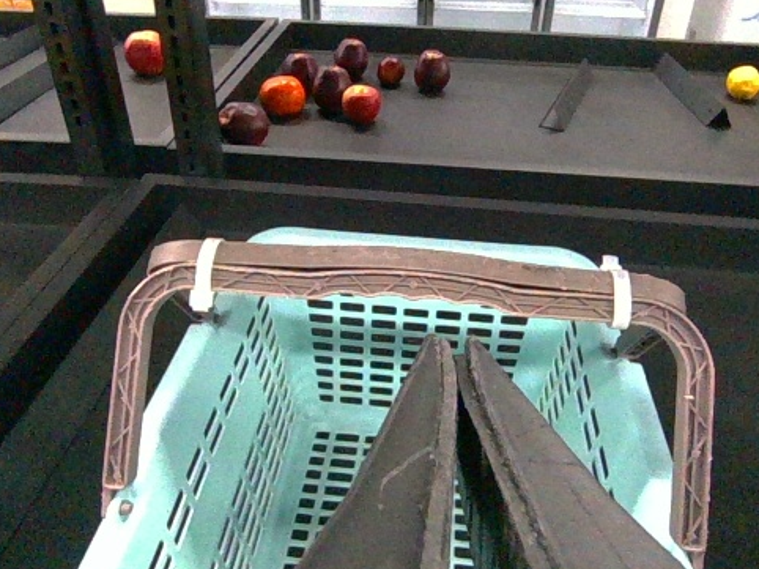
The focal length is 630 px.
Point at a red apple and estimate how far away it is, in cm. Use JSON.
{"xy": [364, 100], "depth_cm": 118.1}
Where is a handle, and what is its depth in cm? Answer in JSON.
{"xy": [522, 289], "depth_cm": 29.6}
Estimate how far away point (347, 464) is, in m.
0.56
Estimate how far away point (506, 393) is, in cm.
8.3
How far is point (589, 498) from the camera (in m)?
0.07
